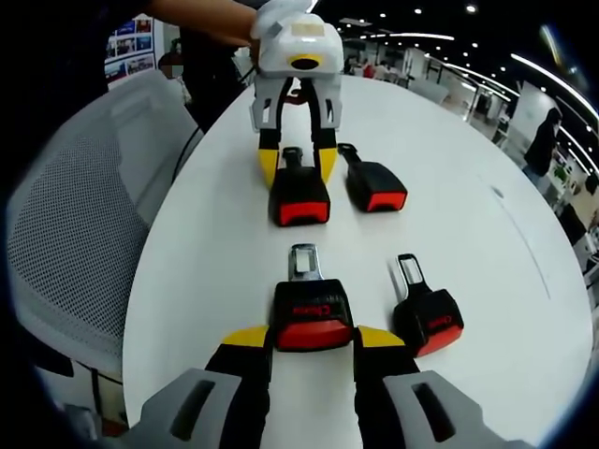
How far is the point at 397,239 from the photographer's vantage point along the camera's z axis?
0.192 meters

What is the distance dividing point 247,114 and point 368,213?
0.403m

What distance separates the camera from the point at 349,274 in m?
0.168

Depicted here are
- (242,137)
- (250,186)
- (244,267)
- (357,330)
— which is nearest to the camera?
(357,330)

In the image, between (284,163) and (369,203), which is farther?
(284,163)

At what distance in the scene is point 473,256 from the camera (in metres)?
0.181

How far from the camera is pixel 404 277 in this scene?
16.0 cm

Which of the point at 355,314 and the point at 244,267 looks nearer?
the point at 355,314

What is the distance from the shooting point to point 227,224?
19.6 centimetres

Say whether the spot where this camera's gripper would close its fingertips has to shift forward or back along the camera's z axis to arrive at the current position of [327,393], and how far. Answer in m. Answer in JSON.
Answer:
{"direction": "back", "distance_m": 0.019}

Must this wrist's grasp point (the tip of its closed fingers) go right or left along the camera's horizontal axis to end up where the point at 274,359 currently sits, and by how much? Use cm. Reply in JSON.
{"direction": "left", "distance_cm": 2.7}

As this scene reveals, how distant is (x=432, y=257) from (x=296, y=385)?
7.02 inches

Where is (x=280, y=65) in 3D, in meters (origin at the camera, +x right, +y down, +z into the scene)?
(-0.025, -0.162, 0.142)

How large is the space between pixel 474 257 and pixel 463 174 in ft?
0.748

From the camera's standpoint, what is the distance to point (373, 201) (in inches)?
7.74

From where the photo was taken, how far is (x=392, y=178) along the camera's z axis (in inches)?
8.13

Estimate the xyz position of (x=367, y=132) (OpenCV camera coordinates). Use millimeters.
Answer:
(127, -208, 363)

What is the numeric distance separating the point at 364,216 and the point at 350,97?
23.10 inches

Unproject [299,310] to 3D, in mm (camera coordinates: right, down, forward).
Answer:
(-4, 48, 116)

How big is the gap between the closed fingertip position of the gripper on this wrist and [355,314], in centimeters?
4.0

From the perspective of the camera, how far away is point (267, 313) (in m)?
0.144

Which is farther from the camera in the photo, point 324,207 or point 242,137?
point 242,137

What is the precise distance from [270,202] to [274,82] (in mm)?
135

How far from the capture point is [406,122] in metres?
0.452

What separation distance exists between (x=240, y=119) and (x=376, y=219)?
0.395m

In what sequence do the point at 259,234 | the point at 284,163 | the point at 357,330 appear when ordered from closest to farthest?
the point at 357,330, the point at 259,234, the point at 284,163

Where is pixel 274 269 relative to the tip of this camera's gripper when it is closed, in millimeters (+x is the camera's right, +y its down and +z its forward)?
(-31, -29, 43)
